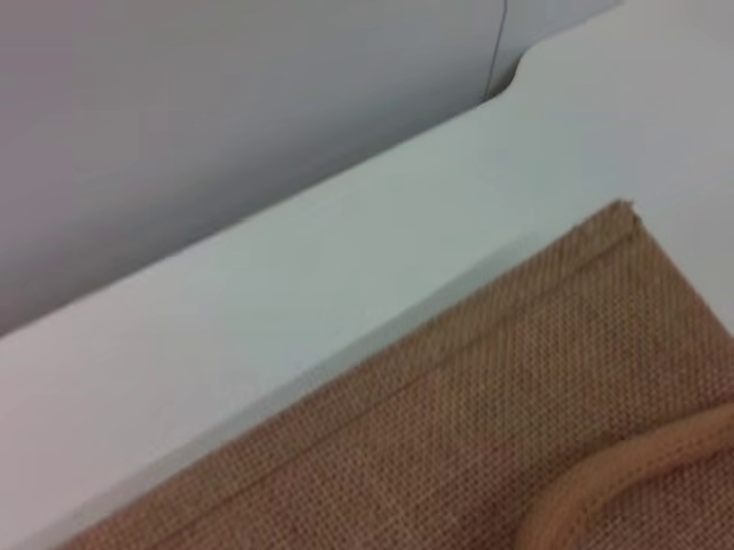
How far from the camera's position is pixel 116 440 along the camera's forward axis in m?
0.25

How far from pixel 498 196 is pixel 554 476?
153 mm

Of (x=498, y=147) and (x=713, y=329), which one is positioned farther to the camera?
(x=498, y=147)

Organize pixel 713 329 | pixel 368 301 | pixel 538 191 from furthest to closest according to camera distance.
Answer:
pixel 538 191
pixel 368 301
pixel 713 329

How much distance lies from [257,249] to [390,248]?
5.9 centimetres

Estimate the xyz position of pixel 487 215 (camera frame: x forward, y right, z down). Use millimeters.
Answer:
(328, 60, -29)

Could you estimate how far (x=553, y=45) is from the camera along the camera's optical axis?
42.7 cm

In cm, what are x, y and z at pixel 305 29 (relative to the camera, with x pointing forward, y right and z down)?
(29.8, -2.3, -10.6)

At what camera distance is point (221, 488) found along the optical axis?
0.677ft

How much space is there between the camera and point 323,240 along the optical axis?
0.31m

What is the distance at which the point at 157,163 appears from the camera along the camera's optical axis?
0.952ft

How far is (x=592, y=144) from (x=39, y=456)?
0.29 meters

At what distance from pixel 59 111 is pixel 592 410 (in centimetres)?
21.1

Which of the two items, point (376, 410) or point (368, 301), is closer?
point (376, 410)

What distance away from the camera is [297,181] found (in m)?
0.36

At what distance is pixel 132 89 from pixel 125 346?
9.7 centimetres

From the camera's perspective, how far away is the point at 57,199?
0.886 feet

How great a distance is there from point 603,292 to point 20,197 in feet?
0.71

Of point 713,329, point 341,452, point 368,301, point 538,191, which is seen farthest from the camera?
point 538,191

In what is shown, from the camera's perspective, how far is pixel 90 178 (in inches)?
10.75

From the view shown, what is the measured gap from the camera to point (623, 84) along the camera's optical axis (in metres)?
0.40

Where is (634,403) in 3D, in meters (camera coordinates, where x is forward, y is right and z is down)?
(0.238, 0.093, 0.043)
